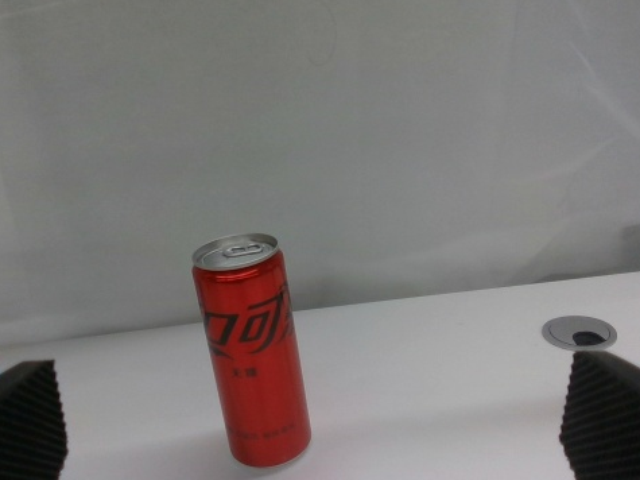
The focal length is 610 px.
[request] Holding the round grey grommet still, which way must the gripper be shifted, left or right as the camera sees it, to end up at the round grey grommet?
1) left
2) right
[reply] 2
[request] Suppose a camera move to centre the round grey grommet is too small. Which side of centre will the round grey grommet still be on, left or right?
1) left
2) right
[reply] 2
